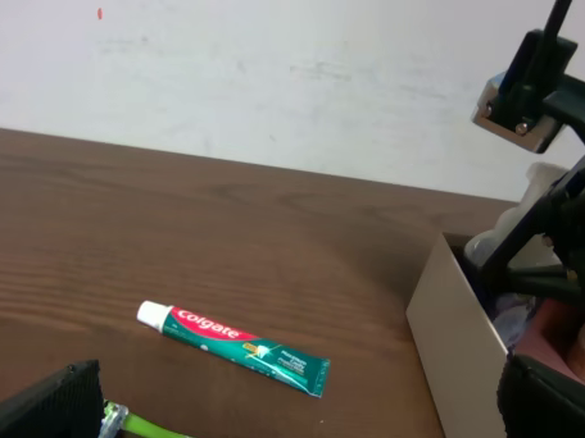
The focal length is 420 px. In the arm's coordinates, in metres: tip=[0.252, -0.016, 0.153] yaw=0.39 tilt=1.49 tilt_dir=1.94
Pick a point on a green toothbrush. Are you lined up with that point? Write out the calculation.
Green toothbrush: at (168, 437)
Going straight down, the gripper lands: below the image
Offset right in the image ~ -0.041 m
Offset up in the image ~ 0.079 m
Image right, in the arm's axes = (cos(yaw), sin(yaw)) = (cos(0.39), sin(0.39)) = (0.925, 0.380)
Image up, in the arm's axes = (-sin(yaw), cos(yaw)) = (-0.380, 0.925)
Move = offset right * image right + offset up * image up = -0.041 * (0.925, 0.380) + 0.079 * (-0.380, 0.925) = (-0.068, 0.057) m
Target = tip + move = (0.252, -0.016) + (-0.068, 0.057) = (0.184, 0.041) m
Length of the move = sqrt((-0.068)**2 + 0.057**2) = 0.089 m
Lined up (within 0.02 m)? 0.089 >= 0.02, so no
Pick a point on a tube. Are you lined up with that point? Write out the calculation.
Tube: at (296, 369)
Going straight down, the gripper lands: below the image
Offset right in the image ~ 0.035 m
Offset up in the image ~ 0.139 m
Image right, in the arm's axes = (cos(yaw), sin(yaw)) = (cos(0.39), sin(0.39)) = (0.925, 0.380)
Image up, in the arm's axes = (-sin(yaw), cos(yaw)) = (-0.380, 0.925)
Move = offset right * image right + offset up * image up = 0.035 * (0.925, 0.380) + 0.139 * (-0.380, 0.925) = (-0.020, 0.142) m
Target = tip + move = (0.252, -0.016) + (-0.020, 0.142) = (0.232, 0.126) m
Length of the move = sqrt((-0.020)**2 + 0.142**2) = 0.143 m
Lined up (within 0.02 m)? 0.143 >= 0.02, so no
